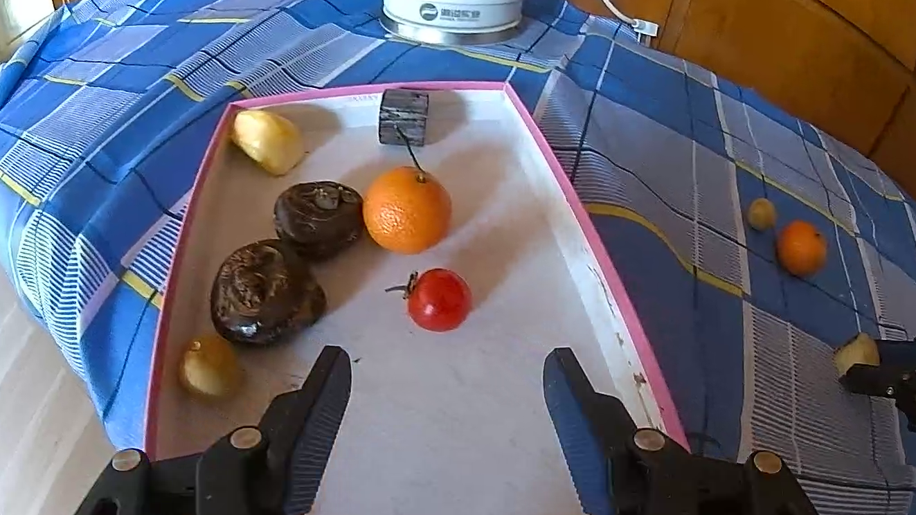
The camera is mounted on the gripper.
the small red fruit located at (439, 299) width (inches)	1
